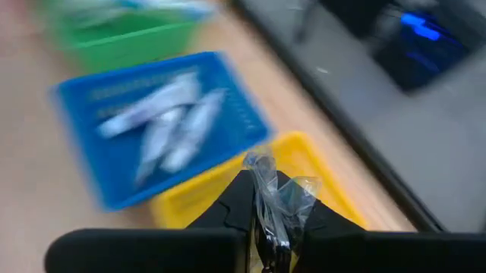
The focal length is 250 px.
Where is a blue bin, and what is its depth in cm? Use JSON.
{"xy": [93, 95], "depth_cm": 21.0}
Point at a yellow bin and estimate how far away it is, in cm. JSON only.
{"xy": [184, 207], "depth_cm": 21.9}
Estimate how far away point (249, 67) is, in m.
0.348
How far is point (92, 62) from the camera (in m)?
0.238
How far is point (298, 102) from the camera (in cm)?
34.5
